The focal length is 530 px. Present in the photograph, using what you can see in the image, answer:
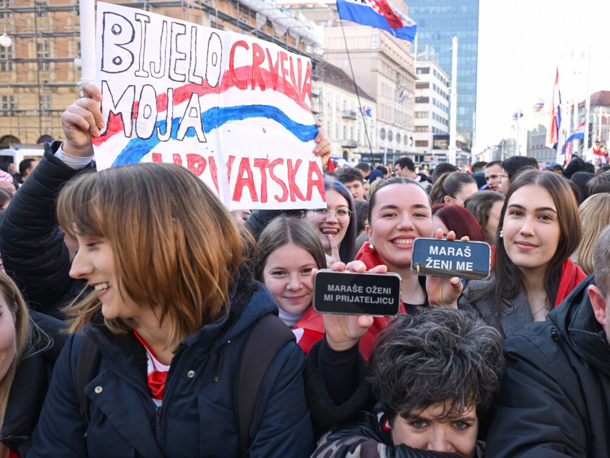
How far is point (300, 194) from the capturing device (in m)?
3.08

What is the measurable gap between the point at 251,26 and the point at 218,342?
31.3 metres

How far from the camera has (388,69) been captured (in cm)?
6754

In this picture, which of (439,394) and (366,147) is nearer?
(439,394)

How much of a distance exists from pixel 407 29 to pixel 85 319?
8700 mm

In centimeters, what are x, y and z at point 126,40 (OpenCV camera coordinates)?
(-85, -90, 255)

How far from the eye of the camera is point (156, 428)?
1668 mm

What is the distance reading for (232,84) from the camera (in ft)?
9.73

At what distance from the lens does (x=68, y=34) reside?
1027 inches

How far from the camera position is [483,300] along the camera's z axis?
8.74 feet

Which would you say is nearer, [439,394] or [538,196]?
[439,394]

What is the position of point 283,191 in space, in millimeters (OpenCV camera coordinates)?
(-124, -210, 3016)

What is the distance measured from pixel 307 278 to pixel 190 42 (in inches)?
54.1

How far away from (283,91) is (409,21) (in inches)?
282

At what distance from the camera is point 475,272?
6.05 ft

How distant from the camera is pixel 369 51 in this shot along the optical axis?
62706 millimetres

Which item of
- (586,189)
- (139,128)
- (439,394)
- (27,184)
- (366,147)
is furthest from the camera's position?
(366,147)

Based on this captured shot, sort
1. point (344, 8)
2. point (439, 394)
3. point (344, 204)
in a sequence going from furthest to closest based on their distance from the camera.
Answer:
1. point (344, 8)
2. point (344, 204)
3. point (439, 394)

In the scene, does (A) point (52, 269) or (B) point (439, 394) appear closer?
(B) point (439, 394)

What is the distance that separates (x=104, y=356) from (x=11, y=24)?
3109 centimetres

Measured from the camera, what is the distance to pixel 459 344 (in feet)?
5.57

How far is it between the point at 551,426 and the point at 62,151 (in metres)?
2.04

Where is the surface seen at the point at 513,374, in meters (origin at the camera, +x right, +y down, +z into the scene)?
(0.68, 0.47, 1.73)
